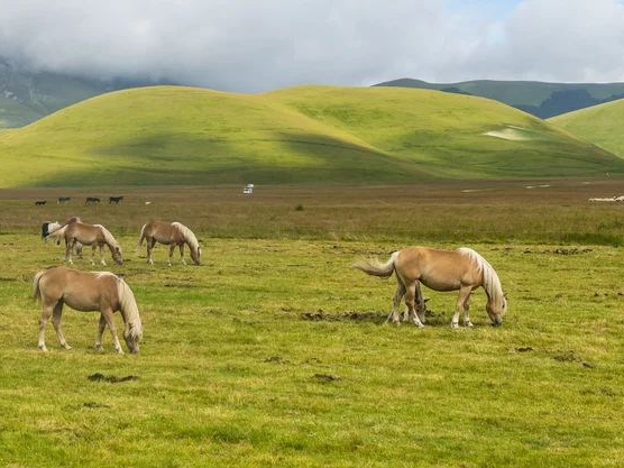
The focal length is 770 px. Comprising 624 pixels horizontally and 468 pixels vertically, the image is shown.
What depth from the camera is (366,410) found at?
39.4ft

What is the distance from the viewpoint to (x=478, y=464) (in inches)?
382

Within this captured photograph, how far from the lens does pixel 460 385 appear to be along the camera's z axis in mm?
13703

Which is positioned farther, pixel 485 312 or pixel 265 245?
pixel 265 245

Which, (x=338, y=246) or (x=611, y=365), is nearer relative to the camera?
(x=611, y=365)

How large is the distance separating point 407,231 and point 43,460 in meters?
37.5

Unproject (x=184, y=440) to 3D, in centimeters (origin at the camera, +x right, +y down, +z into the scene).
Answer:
(-172, 279, 1037)

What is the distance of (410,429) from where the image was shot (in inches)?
432

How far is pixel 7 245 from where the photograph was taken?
41.0 metres

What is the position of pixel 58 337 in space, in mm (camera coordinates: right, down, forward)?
(-5495, 2242, 16687)

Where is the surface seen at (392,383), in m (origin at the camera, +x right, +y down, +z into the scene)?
(1.45, 2.69, 13.86)

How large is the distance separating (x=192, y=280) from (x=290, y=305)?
6.65 metres

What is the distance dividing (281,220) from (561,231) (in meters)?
22.0

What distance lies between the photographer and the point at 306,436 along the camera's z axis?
416 inches

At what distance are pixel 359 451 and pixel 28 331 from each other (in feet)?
36.9

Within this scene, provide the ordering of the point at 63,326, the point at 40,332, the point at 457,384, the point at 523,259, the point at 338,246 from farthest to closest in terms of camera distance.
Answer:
1. the point at 338,246
2. the point at 523,259
3. the point at 63,326
4. the point at 40,332
5. the point at 457,384

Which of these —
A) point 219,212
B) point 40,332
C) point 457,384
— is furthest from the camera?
point 219,212

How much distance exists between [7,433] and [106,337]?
8115 millimetres

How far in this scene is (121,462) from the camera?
9562mm

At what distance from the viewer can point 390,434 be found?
1075 centimetres

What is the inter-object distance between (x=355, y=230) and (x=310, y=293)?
2309cm

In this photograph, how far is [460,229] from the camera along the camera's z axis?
47.1 m

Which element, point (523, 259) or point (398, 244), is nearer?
point (523, 259)
